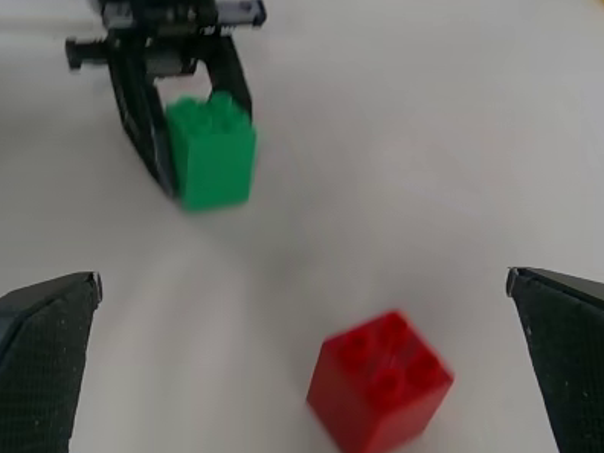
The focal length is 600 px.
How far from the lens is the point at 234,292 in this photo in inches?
9.90

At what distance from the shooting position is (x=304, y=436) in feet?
0.688

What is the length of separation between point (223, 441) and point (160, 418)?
0.024 m

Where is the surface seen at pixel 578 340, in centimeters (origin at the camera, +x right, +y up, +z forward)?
(3.8, -1.6, 8.4)

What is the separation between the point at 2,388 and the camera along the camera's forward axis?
6.5 cm

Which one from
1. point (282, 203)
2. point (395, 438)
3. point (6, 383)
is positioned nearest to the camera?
point (6, 383)

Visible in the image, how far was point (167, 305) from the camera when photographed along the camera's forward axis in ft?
0.797

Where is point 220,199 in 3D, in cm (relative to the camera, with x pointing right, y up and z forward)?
(-3.7, 1.3, 27.4)

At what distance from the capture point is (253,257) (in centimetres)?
26.7

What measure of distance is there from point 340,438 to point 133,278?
0.361ft

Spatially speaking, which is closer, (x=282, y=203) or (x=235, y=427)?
(x=235, y=427)

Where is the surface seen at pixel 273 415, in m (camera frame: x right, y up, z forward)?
(-0.010, -0.068, 0.214)

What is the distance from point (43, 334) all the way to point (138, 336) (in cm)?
15.8

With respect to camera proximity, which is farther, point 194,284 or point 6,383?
point 194,284

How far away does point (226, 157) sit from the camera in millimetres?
260

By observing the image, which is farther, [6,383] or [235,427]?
[235,427]

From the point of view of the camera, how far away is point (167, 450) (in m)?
0.200

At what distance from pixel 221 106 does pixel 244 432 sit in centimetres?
13.6

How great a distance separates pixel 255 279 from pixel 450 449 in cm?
10.3

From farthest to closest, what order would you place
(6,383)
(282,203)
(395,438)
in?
(282,203) → (395,438) → (6,383)

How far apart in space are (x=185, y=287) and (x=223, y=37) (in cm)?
12.5

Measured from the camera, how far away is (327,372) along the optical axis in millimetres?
195

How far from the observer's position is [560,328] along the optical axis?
0.292 ft
